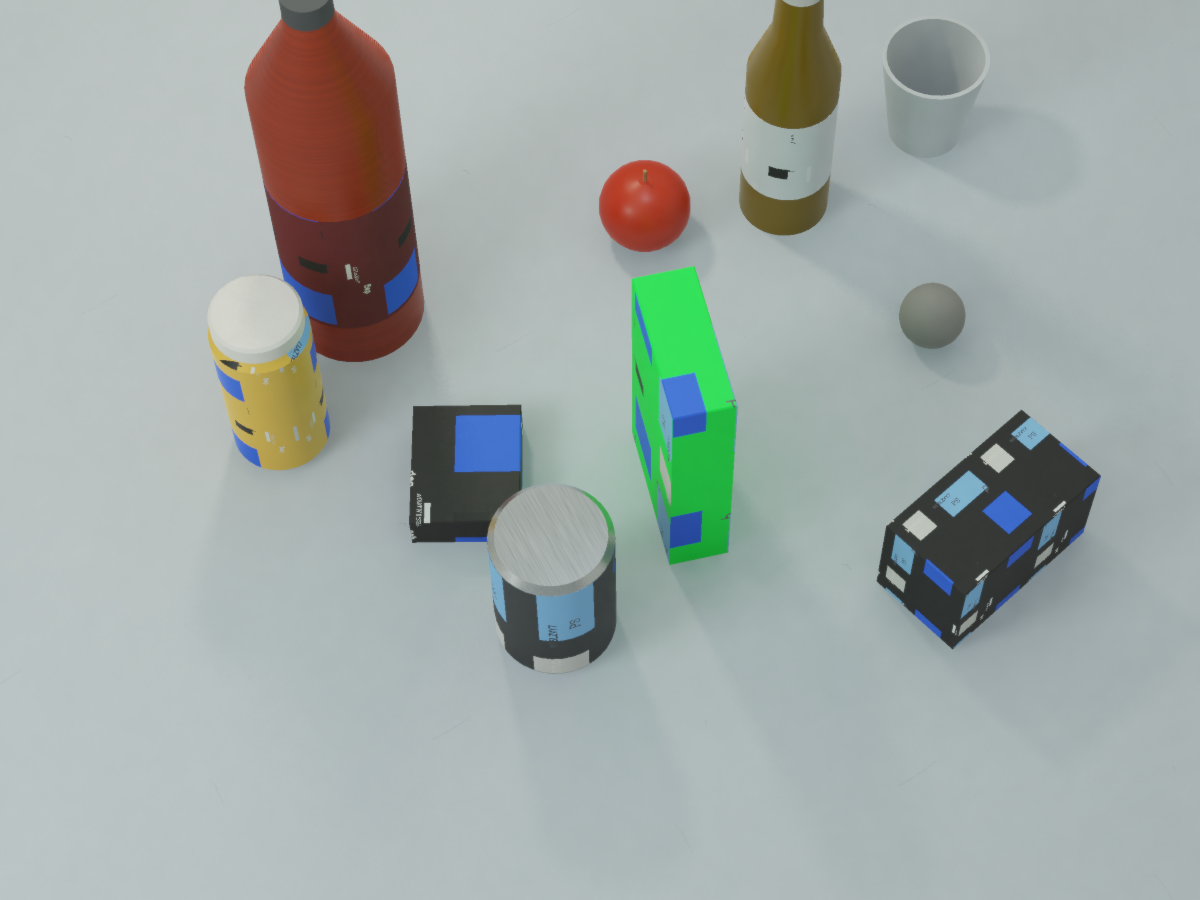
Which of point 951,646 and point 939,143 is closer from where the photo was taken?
point 951,646

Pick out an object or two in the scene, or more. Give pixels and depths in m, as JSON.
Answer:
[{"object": "bottle", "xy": [337, 180], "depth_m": 1.472}, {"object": "box", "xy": [682, 414], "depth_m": 1.411}]

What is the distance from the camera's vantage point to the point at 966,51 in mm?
1689

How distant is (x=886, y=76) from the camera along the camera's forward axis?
65.54 inches

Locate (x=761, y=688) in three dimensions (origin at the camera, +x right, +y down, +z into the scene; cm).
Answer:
(9.7, 14.4, 151.5)

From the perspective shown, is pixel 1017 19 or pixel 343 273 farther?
pixel 1017 19

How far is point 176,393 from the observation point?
1.63 meters

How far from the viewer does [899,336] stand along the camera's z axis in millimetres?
1644

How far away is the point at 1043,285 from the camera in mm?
1663

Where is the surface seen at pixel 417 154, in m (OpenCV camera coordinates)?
(-0.125, -0.203, 1.725)

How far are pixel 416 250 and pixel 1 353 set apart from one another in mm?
286

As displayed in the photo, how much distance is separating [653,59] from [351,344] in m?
0.32

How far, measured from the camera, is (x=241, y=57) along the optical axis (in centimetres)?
177.1

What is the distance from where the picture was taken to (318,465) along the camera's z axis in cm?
159.9

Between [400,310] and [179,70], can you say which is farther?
[179,70]

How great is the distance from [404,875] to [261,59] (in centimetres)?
47.7

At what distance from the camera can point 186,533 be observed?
5.167 feet

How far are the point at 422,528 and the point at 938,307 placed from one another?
358 mm
